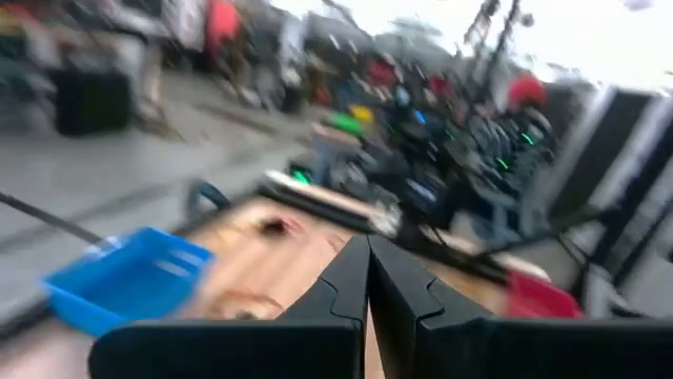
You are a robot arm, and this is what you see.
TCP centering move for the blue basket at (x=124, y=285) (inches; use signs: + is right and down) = [-11.3, +8.1]
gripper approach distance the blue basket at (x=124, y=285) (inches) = 10.7
